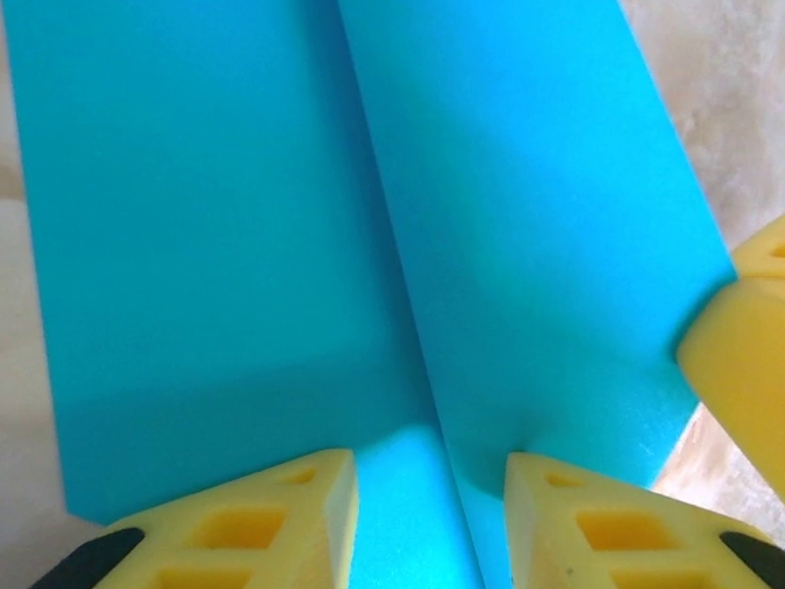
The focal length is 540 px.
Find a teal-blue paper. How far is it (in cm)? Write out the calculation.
Pixel: (231, 336)
Edge pixels: (40, 300), (395, 255)
Size in pixels = √((395 − 40)² + (300 − 255)²) = 358 px
Actual size ≈ 5.0 cm
Depth = focal length × actual size ÷ size in pixels = 540 × 5.0 ÷ 358 = 7.5 cm
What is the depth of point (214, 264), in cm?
7.4
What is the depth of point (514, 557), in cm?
8.5
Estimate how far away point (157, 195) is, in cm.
6.8
